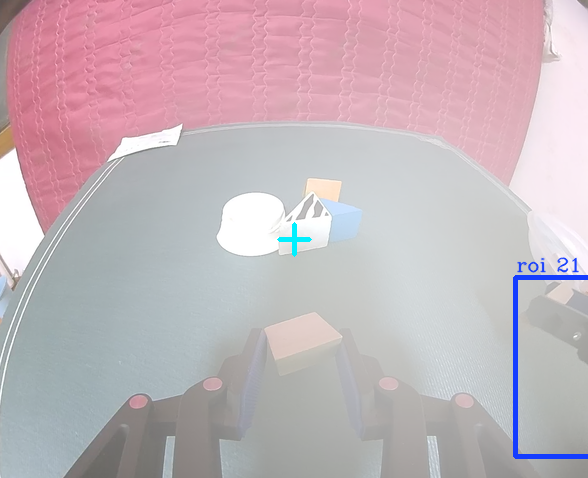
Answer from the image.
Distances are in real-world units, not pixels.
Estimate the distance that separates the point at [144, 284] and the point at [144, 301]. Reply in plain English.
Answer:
Best guess: 18 millimeters.
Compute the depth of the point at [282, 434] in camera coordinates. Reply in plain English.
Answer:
That's 100 millimeters.
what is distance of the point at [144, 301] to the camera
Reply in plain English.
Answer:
It's 159 millimeters away.
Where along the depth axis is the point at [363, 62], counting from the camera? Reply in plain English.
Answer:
Roughly 484 millimeters.
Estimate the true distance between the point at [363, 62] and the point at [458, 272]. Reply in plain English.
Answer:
Close to 533 millimeters.
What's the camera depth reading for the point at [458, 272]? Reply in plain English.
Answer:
Somewhere near 193 millimeters.
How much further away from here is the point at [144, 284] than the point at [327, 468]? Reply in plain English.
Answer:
Around 86 millimeters deeper.
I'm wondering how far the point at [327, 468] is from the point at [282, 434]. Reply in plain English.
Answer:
It comes to 29 millimeters.
